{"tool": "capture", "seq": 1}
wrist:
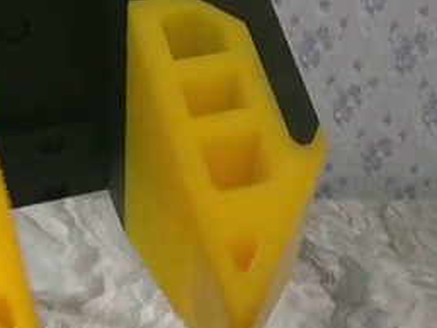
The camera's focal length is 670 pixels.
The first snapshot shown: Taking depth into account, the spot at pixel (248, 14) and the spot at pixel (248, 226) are 4.1 cm apart.
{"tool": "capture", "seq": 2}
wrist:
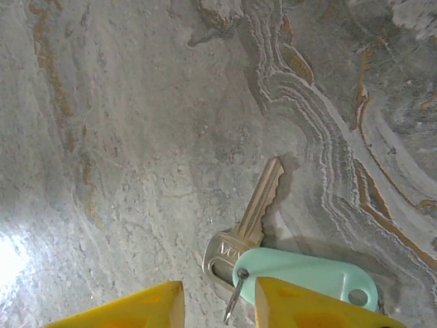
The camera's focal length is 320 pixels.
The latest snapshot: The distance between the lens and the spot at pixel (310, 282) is 11.1 cm.
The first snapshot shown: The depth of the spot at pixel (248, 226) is 10.2 cm.
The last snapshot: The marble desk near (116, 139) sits 14.1 cm from the camera.
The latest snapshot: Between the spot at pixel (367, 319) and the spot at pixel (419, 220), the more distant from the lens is the spot at pixel (419, 220).
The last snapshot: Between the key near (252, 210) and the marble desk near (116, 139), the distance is 6.7 cm.
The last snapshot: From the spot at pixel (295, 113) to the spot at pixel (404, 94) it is 3.4 cm.
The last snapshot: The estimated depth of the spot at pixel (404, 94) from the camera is 10.3 cm.
